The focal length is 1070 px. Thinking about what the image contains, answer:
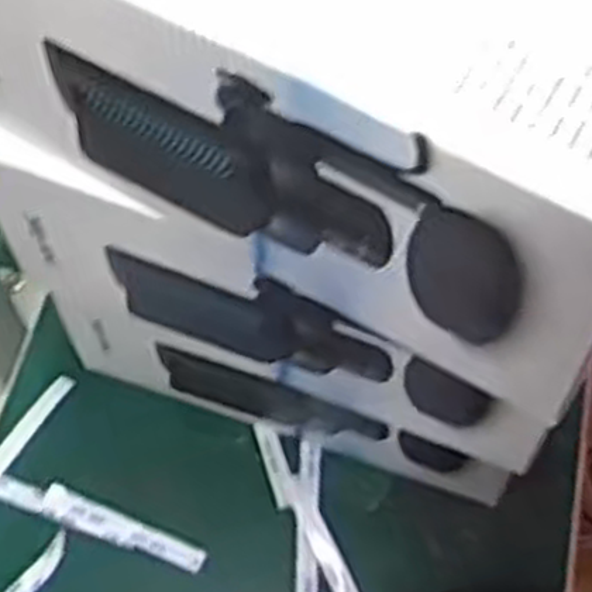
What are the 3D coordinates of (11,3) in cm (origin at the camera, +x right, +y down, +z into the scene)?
(-8.4, -8.6, 31.1)

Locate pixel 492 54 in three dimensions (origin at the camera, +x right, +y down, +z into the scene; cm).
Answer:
(4.8, -5.9, 25.5)

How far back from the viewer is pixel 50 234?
432 mm

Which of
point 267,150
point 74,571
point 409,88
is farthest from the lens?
point 74,571

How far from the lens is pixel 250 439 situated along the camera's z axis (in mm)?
581

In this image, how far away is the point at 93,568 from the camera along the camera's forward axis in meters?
0.55

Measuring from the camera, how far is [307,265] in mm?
337

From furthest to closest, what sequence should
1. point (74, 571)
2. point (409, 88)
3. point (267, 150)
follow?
point (74, 571) > point (267, 150) > point (409, 88)

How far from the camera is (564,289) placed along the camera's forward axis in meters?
0.26

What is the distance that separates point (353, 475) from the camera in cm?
56.8

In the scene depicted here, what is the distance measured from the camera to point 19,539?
0.56m

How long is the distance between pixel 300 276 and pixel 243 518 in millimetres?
248

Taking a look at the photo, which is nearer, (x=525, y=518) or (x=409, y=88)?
(x=409, y=88)

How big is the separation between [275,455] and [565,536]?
0.15 metres

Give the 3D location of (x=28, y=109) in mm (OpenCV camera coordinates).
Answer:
(-91, -63, 362)

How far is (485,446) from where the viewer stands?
43.6 cm

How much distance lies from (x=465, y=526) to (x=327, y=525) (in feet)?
0.23

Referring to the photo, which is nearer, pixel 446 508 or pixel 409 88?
pixel 409 88

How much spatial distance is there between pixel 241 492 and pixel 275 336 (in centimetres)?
17.0

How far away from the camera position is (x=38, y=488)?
0.57 metres

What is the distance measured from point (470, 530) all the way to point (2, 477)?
244 mm

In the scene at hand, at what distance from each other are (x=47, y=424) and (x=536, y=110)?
15.78 inches

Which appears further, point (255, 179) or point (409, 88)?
point (255, 179)
